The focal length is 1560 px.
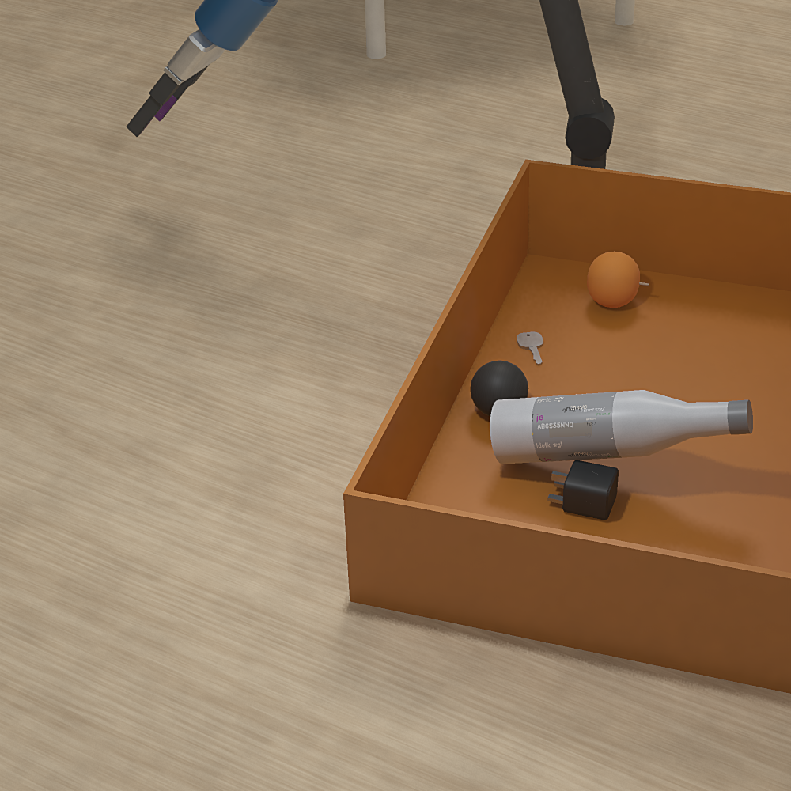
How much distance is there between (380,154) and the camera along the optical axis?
200.1 centimetres

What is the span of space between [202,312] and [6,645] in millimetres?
518

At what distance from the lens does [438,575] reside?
4.218ft

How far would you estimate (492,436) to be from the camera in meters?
1.430

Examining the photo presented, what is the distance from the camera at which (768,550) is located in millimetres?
1370

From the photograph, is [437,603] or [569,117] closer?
[437,603]

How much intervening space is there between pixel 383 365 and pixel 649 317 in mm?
295

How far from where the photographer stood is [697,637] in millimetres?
1235

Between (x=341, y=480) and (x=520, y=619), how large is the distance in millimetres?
262

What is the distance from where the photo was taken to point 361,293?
1733mm

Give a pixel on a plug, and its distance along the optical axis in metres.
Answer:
(587,489), 1.392 metres

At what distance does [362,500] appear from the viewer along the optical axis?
1264mm

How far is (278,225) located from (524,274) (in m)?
0.312

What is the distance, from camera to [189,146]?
6.671ft

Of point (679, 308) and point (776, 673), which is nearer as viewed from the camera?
point (776, 673)

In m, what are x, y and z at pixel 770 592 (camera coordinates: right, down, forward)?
(0.285, 0.150, 1.185)

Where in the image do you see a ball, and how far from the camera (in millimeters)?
[497, 384], 1500 millimeters

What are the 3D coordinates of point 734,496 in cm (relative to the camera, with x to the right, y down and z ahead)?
(31.1, 9.2, 143.1)

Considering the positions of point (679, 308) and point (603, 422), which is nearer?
point (603, 422)
